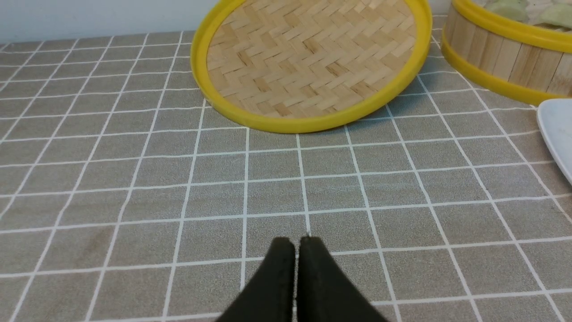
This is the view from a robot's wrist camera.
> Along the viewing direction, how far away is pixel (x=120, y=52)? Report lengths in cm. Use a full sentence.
The depth of pixel (x=120, y=52) is 51.9 centimeters.
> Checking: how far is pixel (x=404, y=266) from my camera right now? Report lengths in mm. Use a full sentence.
The depth of pixel (x=404, y=266) is 272 millimeters.
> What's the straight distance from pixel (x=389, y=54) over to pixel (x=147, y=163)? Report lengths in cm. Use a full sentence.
A string stretched from pixel (x=389, y=54) to pixel (x=147, y=163) would measure 25.9 centimeters.
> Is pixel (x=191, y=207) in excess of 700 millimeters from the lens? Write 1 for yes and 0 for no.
0
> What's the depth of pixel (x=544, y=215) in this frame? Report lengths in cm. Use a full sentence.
The distance between the lens and pixel (x=544, y=215) is 30.1 centimeters.
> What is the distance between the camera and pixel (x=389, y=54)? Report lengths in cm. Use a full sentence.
Pixel (x=389, y=54) appears at a camera distance of 41.3 centimeters.
